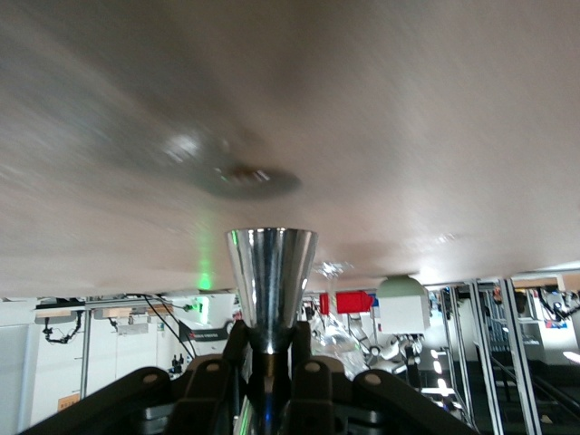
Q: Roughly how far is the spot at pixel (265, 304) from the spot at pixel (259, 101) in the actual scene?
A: I get 7.9 cm.
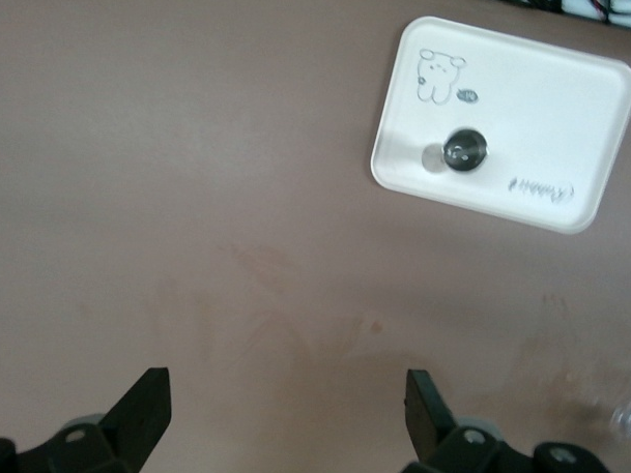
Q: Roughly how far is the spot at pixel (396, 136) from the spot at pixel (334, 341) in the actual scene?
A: I get 29.7 cm.
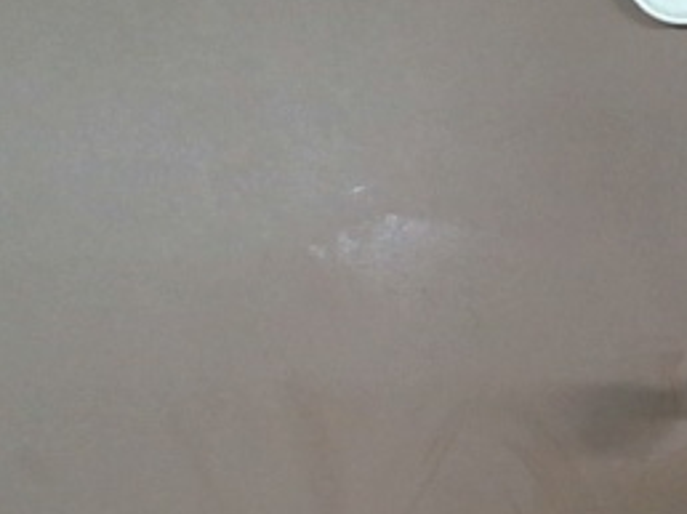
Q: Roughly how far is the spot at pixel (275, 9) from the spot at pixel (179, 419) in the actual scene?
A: I get 24.9 cm.
